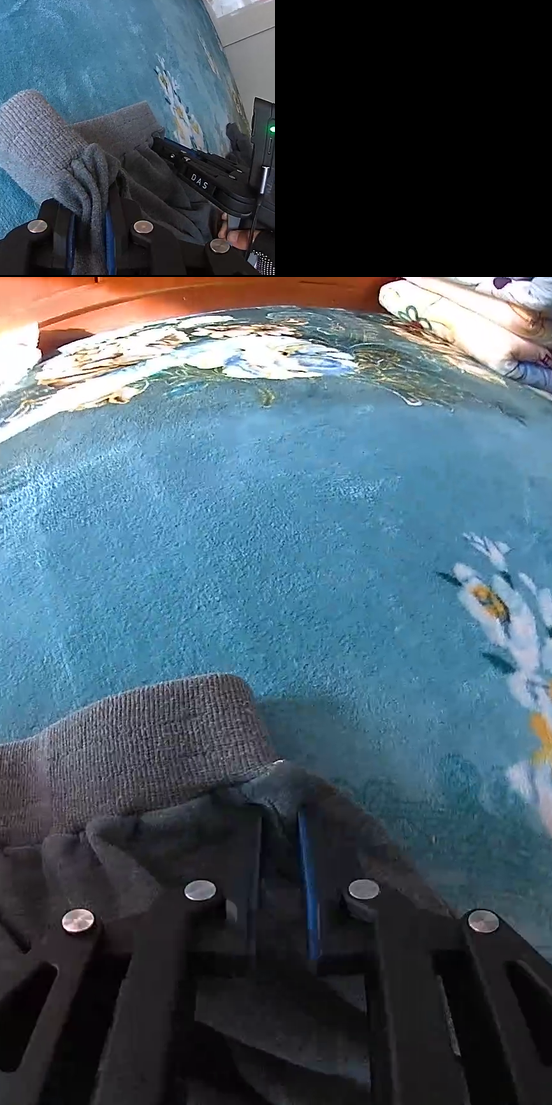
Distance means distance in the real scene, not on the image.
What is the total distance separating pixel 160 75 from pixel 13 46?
30.2 cm

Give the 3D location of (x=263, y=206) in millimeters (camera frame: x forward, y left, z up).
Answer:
(205, -119, -65)

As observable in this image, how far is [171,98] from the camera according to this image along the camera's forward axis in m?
0.449

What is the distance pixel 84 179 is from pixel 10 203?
7.7cm

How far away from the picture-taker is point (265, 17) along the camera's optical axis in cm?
149.1

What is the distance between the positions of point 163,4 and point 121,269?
67.3 centimetres

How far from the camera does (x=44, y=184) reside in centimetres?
9.9

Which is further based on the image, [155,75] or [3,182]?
[155,75]

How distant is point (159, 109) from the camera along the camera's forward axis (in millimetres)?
390

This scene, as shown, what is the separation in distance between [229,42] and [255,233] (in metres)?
1.755

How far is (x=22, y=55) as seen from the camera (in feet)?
0.577

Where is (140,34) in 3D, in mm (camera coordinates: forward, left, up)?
(406, -10, 175)

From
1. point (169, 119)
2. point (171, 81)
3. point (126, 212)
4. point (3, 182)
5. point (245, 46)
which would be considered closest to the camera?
point (126, 212)

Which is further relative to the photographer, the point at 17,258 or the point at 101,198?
the point at 101,198

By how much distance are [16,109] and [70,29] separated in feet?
0.556

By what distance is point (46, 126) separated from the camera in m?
0.106

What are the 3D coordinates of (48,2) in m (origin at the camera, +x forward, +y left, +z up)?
(0.217, 0.087, 0.139)

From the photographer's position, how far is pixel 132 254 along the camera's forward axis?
74mm

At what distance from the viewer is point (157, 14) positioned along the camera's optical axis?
525 millimetres

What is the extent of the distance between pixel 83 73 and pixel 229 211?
0.639 feet

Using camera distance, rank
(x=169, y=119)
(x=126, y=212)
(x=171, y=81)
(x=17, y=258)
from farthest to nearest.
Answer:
(x=171, y=81)
(x=169, y=119)
(x=126, y=212)
(x=17, y=258)

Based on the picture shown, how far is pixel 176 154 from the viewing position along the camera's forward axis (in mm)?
254

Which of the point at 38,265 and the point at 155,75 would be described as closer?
the point at 38,265
